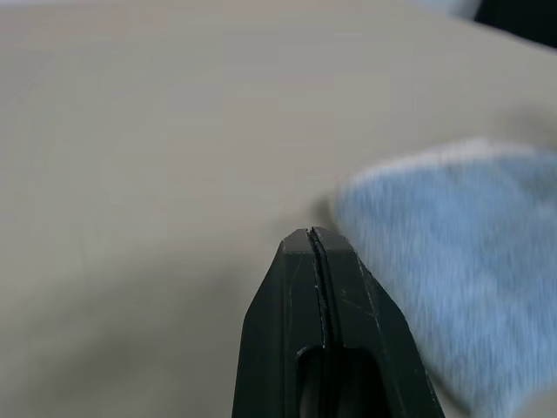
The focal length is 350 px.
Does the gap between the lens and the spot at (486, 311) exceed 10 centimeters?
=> Yes
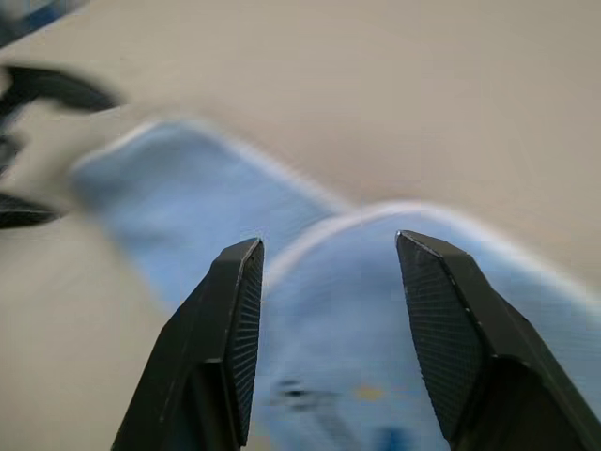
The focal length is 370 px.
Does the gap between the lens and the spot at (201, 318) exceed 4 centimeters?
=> Yes
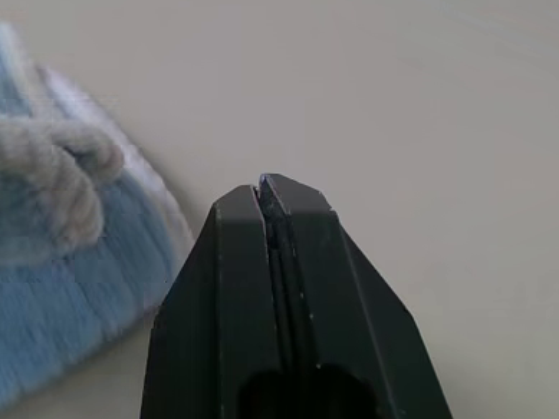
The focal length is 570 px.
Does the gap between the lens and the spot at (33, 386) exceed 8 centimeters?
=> Yes
